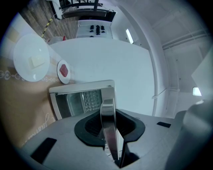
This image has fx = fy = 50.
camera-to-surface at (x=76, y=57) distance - 17.8 inches.
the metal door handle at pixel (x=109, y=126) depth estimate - 3.2 inches.
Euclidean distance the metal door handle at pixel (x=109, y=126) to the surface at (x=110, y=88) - 4.0 inches.
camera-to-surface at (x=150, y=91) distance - 30.3 inches.
